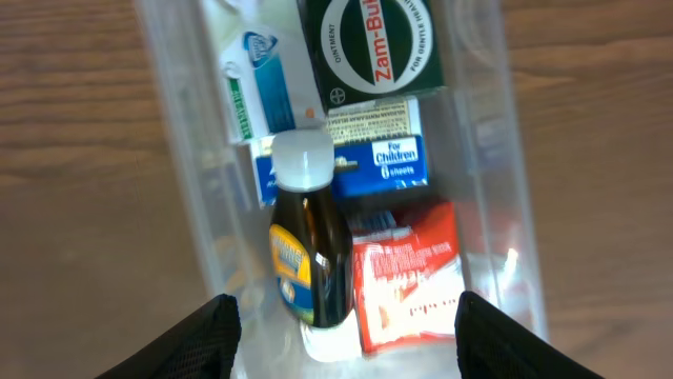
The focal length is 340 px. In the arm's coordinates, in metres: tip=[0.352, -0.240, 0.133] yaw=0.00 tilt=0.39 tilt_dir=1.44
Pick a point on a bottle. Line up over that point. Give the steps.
Bottle: pixel (309, 233)
Where the gripper would land: (329, 246)
Offset right in the picture ≈ -0.010 m
Offset up in the picture ≈ 0.007 m
Picture right, in the arm's axes = (cos(yaw), sin(yaw)) = (cos(0.00), sin(0.00)) = (1.000, 0.000)
Picture up, in the arm's axes = (-sin(yaw), cos(yaw)) = (0.000, 1.000)
Move = offset right × picture right + offset up × picture up = -0.010 × (1.000, 0.000) + 0.007 × (0.000, 1.000) = (-0.010, 0.007) m
Goal = tip + move = (0.352, -0.240) + (-0.010, 0.007) = (0.342, -0.233) m
Length of the move = √((-0.010)² + 0.007²) = 0.012 m
Lined up to begin with (within 0.02 m)? 0.012 < 0.02, so yes
